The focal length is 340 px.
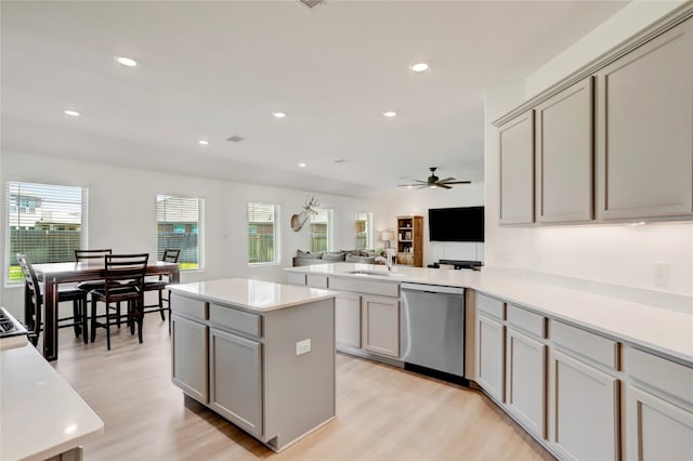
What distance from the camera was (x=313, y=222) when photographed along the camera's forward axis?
28.9 feet

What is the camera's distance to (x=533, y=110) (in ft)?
8.09

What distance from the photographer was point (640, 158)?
1.69 m

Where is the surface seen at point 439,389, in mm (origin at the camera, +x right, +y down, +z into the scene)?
(788, 1351, 2863)

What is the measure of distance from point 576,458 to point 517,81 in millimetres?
2833

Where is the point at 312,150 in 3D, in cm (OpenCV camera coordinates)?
(-56, -130, 549)

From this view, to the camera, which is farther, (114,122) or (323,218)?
(323,218)

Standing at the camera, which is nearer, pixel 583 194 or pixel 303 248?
pixel 583 194

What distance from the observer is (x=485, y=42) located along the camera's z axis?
7.80 feet

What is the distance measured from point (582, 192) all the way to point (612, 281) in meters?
0.67

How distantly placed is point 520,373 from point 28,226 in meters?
6.13

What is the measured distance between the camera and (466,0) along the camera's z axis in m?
1.94

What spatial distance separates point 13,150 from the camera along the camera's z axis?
4.45m

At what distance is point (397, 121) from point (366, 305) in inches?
87.7

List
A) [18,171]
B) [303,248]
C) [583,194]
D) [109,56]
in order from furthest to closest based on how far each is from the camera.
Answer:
1. [303,248]
2. [18,171]
3. [109,56]
4. [583,194]

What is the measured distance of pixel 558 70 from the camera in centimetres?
264

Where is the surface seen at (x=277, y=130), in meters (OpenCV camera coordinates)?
(-0.90, -1.31, 4.38)

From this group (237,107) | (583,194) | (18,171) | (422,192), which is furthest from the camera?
(422,192)

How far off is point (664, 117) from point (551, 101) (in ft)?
2.59

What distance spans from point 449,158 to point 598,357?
5054 mm

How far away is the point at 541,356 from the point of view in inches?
77.0

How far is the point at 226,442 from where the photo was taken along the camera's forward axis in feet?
7.00

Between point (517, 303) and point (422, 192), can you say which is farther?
point (422, 192)
